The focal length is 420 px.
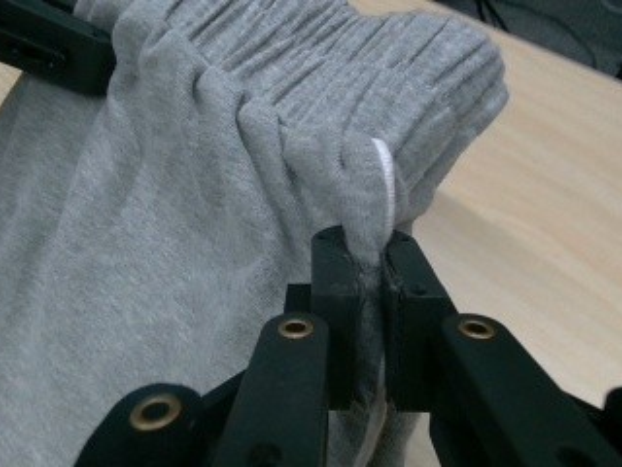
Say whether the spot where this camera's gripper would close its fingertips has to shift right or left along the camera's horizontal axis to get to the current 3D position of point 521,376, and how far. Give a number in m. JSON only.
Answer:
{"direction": "right", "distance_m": 0.018}

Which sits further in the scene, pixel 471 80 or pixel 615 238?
pixel 615 238

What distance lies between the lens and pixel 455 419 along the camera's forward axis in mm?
68

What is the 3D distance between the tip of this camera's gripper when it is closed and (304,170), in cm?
2.9

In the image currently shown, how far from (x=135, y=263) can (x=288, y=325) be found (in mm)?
99

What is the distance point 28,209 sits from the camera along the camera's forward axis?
0.17 meters

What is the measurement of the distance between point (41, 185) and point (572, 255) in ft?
0.85

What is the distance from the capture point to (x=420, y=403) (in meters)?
0.08

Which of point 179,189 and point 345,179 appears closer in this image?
point 345,179

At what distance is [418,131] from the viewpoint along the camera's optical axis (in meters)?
0.12

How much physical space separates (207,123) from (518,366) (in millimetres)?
115

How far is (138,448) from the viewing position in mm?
51

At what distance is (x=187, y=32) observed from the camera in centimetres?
15.3

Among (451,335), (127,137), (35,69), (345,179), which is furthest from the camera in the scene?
(127,137)

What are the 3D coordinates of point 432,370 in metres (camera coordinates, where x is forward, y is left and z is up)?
(0.075, -0.022, -0.025)

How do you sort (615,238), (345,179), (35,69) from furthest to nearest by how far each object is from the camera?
1. (615,238)
2. (35,69)
3. (345,179)

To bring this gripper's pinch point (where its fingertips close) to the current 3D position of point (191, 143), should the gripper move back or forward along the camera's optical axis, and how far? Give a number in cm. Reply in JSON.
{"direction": "forward", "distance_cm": 2.9}

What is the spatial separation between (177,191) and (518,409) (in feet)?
0.43

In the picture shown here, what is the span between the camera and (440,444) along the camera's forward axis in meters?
0.07

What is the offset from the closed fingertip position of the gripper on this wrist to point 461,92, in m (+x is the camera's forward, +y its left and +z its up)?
(0.009, -0.032, 0.047)

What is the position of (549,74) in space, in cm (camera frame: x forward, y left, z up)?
(31.3, -18.1, 12.0)

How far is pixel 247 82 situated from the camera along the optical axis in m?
0.15

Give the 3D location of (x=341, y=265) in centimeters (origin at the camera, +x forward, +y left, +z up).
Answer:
(8.7, -0.6, -0.7)

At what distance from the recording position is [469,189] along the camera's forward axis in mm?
253

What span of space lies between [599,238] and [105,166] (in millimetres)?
253

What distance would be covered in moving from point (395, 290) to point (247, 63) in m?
0.10

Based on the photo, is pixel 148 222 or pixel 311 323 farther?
pixel 148 222
